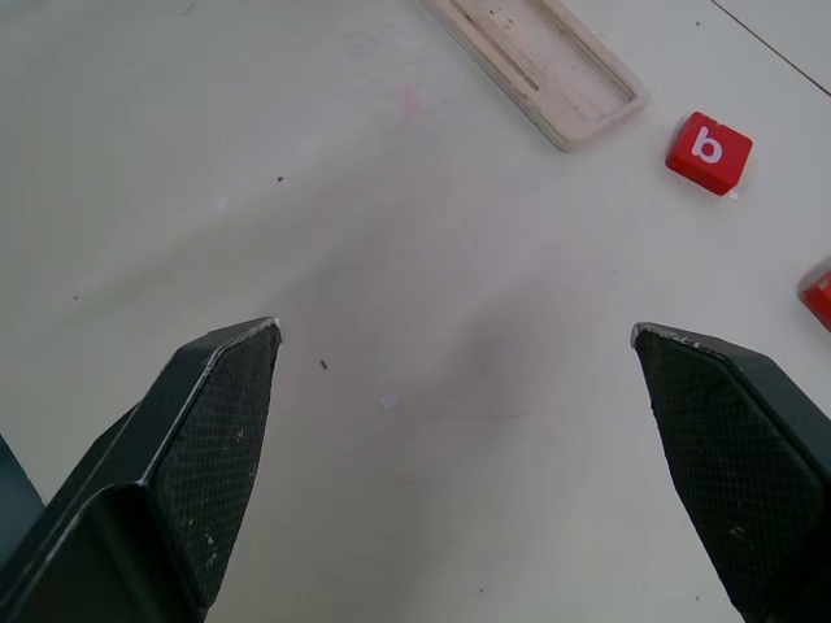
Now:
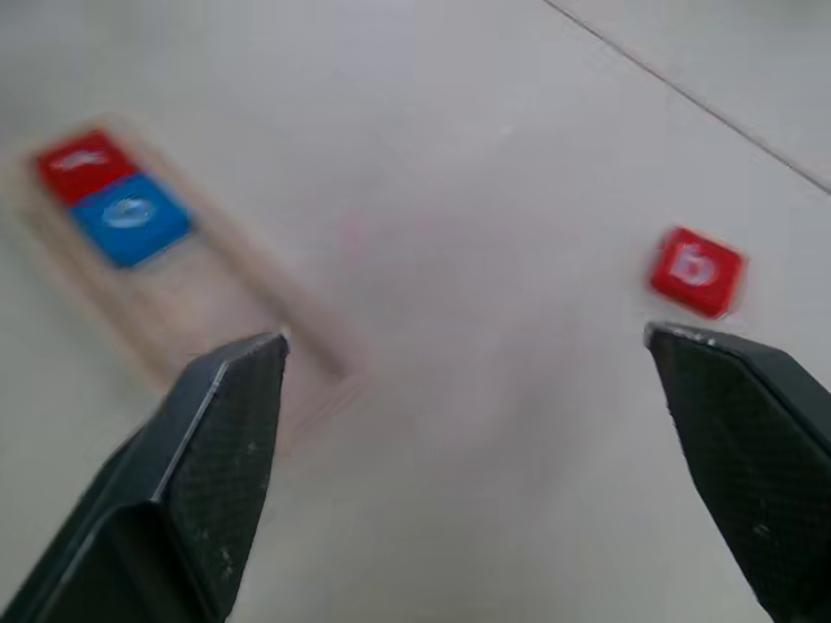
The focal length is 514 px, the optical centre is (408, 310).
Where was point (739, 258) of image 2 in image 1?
[747, 142]
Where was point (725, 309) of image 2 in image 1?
[735, 185]
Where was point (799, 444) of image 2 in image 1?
on the gripper
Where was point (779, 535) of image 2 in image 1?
on the gripper
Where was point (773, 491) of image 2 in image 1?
on the gripper
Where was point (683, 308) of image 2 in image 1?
[699, 185]
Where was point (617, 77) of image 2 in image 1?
out of view
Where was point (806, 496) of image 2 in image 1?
on the gripper
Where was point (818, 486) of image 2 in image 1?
on the gripper
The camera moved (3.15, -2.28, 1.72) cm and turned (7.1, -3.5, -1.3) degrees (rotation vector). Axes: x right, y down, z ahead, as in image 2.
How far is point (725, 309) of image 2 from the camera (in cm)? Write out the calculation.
Same point in image 1: (735, 185)
Lens distortion: small
With the camera's turn undone = (735, 185) rotated by (-7.1, 3.5, 1.3) degrees = (775, 255)
Disparity in y = 255 − 309 = -54 px
Pixels from centre = 255 − 310 = -55 px
Depth = (focal length × move down − pixels from centre × move ahead) ÷ disparity = (514 × (-2.28) − (-55) × 1.72) ÷ (-54) = (-1171.92 − (-94.6)) ÷ (-54) = -1077.32 ÷ (-54) = 20.0 cm
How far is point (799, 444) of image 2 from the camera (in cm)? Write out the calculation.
Same point in image 1: it moves with the camera, so can't triangulate
Estimated depth ≈ 6.2 cm
